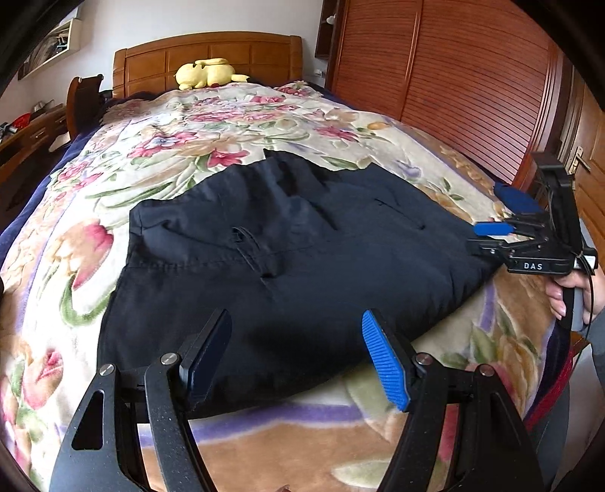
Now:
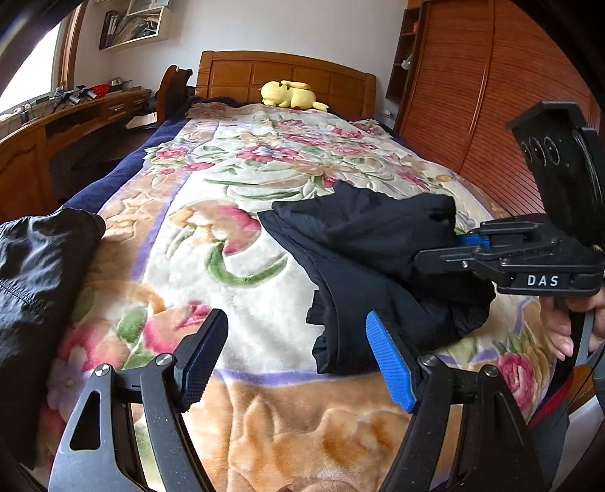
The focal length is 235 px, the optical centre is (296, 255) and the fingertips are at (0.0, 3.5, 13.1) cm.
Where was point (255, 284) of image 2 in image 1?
[92, 321]
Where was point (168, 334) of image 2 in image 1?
[32, 387]
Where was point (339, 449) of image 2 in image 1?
out of view
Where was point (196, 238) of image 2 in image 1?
[58, 274]
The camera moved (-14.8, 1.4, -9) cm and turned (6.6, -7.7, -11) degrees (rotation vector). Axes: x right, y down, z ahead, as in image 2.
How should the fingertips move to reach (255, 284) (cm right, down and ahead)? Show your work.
Same point in image 1: (92, 321)
Lens distortion: too large to triangulate
Depth ≈ 27.0 cm
Right of the camera ≈ -4.8 cm
Down from the camera ≈ 3.5 cm
From the fingertips = (right, down, depth) - fingertips = (-4.8, 3.5, 27.0) - (0.0, 3.5, 13.1) = (-4.8, 0.0, 13.9) cm
Between the fingers? no
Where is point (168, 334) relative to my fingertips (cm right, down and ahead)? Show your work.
Same point in image 1: (32, 387)
Lens distortion: too large to triangulate
Depth ≈ 19.2 cm
Right of the camera ≈ -12.3 cm
Down from the camera ≈ 7.6 cm
From the fingertips = (right, down, depth) - fingertips = (-12.3, 7.6, 19.2) - (0.0, 3.5, 13.1) = (-12.3, 4.1, 6.1) cm
Between the fingers? no
